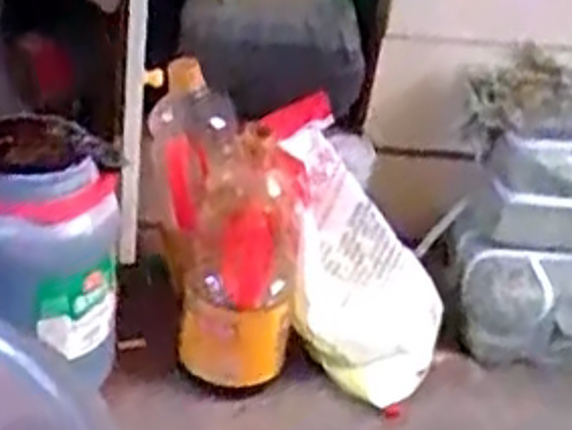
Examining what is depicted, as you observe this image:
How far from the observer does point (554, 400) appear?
1225 mm

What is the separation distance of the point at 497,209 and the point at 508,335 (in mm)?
135

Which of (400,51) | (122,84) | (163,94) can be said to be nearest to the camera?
(122,84)

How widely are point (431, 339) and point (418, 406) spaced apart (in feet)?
0.257

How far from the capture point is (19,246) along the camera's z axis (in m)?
1.031

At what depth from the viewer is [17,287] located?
1041 millimetres

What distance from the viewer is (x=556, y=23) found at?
134.3cm

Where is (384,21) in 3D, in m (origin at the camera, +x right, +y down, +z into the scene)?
(0.105, -0.210, 1.304)

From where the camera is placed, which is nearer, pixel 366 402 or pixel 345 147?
pixel 366 402

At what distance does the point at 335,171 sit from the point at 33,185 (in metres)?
0.350

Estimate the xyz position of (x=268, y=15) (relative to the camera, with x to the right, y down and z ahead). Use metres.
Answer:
(-0.019, -0.212, 1.259)

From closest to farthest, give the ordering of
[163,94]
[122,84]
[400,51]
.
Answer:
[122,84] → [163,94] → [400,51]

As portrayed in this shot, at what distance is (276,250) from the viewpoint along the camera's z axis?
1.108 metres

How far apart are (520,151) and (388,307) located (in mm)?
217

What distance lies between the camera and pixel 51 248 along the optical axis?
3.382 feet

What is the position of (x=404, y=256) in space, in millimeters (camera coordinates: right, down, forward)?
(121, 43, 1225)

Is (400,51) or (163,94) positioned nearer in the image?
(163,94)

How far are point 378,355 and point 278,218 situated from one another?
186 mm

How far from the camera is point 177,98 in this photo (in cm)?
117.2

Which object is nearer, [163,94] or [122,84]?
[122,84]

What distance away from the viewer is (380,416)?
46.82 inches

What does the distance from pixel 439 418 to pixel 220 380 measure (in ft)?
0.729

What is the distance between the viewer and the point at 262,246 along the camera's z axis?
1132 mm
